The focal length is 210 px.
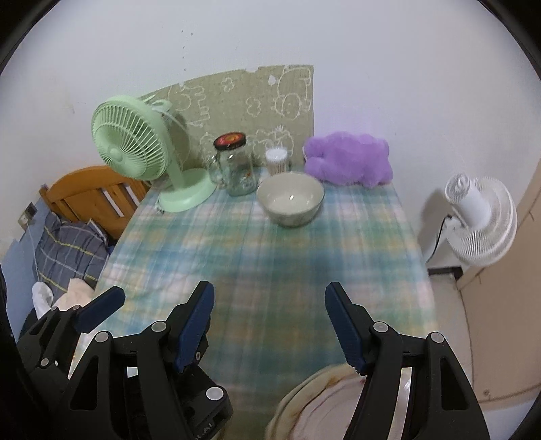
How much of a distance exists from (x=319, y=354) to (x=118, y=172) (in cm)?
51.7

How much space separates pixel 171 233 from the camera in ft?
1.438

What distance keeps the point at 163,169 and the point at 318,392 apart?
0.460 m

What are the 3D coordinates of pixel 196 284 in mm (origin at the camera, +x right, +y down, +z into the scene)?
(-130, 94, 349)

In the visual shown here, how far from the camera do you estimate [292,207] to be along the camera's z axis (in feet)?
1.372

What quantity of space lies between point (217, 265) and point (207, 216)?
0.136 metres

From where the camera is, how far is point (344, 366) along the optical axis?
0.670 ft

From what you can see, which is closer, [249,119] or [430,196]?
[249,119]

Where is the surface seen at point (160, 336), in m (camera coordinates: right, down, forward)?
(-0.043, 0.042, 0.067)

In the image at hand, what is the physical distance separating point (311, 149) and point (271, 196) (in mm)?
168

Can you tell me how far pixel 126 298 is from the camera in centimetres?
33.6

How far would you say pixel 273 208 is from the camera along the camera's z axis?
1.348 ft

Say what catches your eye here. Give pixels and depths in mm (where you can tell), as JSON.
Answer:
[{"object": "white fan", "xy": [480, 220]}, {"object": "pale bowl", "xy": [290, 198], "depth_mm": 420}, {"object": "plaid-clothed table", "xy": [270, 257], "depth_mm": 371}]

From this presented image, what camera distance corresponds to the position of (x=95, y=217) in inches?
30.67

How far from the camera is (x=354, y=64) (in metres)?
0.321

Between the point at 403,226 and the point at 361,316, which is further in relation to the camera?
the point at 403,226

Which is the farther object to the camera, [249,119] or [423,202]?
[423,202]

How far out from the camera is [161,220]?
471 mm
